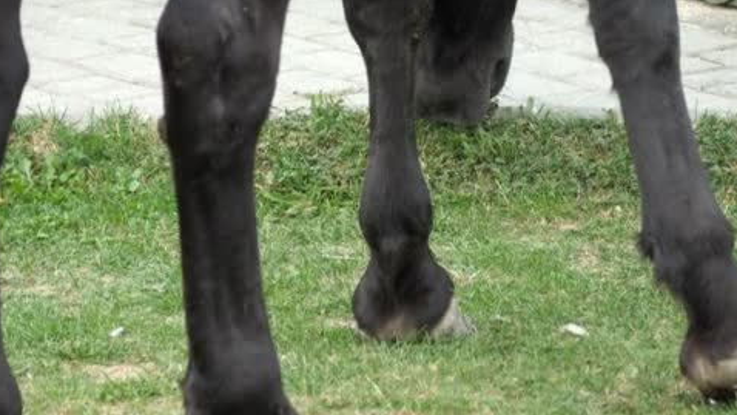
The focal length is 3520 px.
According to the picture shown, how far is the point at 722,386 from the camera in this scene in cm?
685

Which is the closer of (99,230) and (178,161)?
(178,161)

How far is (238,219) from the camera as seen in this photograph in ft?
19.6

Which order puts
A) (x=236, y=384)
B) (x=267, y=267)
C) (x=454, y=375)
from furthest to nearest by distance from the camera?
(x=267, y=267), (x=454, y=375), (x=236, y=384)

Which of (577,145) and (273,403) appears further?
(577,145)

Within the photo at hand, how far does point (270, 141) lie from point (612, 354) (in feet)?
11.6

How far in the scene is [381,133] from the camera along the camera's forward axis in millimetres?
8272

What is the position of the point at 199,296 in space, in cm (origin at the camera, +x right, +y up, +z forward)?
(-29, -15, 600)

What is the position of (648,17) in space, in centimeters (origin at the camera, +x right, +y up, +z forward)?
(54, 37, 681)

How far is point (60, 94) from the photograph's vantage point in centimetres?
1283

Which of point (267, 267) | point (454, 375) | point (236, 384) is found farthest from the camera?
point (267, 267)

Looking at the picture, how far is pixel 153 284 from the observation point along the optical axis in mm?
9412

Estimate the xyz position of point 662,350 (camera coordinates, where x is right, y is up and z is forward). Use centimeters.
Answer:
(66, -32, 794)

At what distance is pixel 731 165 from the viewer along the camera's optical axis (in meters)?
10.9

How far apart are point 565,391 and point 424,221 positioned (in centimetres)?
89

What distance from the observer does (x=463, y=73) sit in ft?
34.8

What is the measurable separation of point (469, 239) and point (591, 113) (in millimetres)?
1812

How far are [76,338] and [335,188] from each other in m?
2.51

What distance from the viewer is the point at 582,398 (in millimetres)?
7362

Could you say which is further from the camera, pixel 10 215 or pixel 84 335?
pixel 10 215

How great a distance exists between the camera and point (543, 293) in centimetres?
910

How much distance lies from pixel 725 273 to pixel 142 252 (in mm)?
3506

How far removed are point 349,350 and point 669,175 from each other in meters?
1.62
